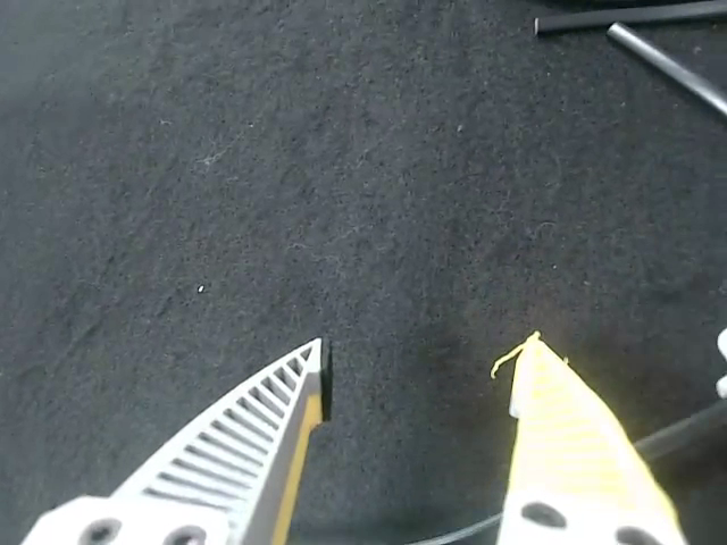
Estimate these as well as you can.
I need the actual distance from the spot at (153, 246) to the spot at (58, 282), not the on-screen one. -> Approximately 0.045 metres.
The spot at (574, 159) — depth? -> Approximately 0.159 metres.
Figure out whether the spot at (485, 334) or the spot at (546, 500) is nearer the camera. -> The nearer one is the spot at (546, 500).
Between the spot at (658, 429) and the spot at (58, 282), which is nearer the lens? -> The spot at (658, 429) is in front.
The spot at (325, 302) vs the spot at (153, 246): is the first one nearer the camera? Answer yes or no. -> Yes.
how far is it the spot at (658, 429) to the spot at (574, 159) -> approx 0.080 metres
